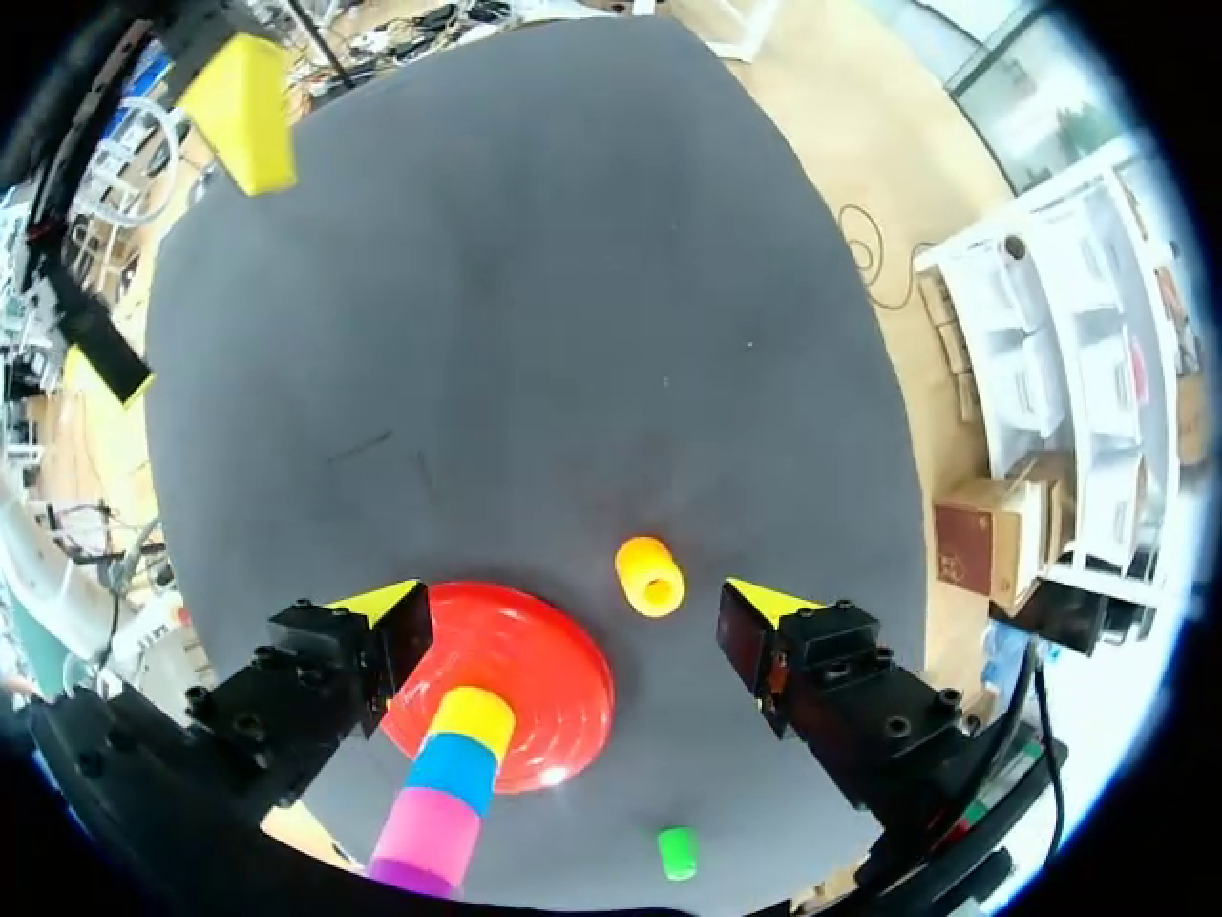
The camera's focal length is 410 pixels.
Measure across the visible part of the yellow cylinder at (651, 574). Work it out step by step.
Actual size ≈ 2.9 cm
Edges: (622, 589), (675, 563)
Size in pixels = √((675 − 622)² + (589 − 563)²) = 59 px
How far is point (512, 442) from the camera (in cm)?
22.8
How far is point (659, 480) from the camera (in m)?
0.228
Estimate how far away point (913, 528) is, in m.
0.225
